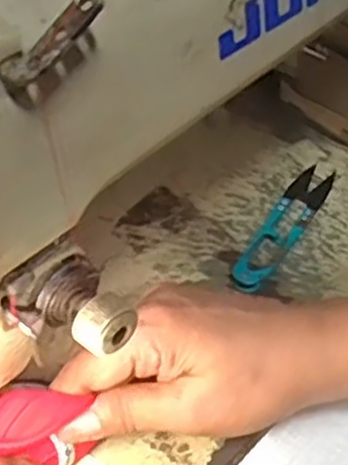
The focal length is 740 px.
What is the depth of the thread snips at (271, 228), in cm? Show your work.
Edges: (316, 166), (234, 286)
Physical span ≈ 8.4 cm
Span in pixels = √((316 − 234)² + (286 − 166)²) = 145 px
Distance = focal length × physical span / span in pixels = 740 × 8.4 / 145 = 42.9 cm
